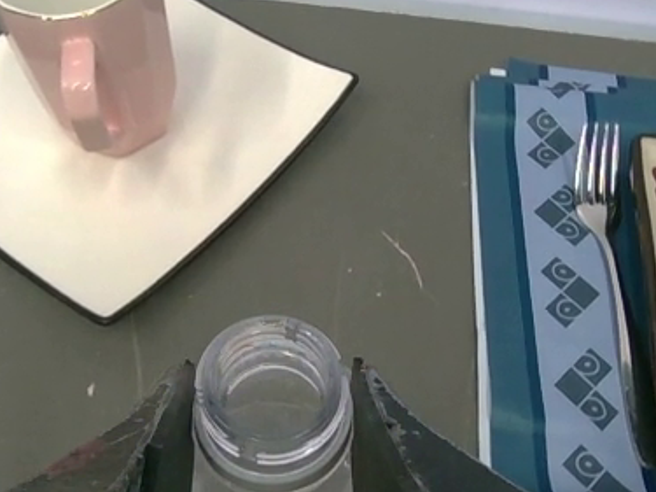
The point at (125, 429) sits 0.103 m from the camera.
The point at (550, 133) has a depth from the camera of 0.432 m.
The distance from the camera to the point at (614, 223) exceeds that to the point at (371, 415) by 0.282 m.
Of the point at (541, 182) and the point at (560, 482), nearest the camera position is the point at (560, 482).
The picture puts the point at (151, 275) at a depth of 0.346 m.
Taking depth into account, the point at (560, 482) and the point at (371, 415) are 0.240 m apart.
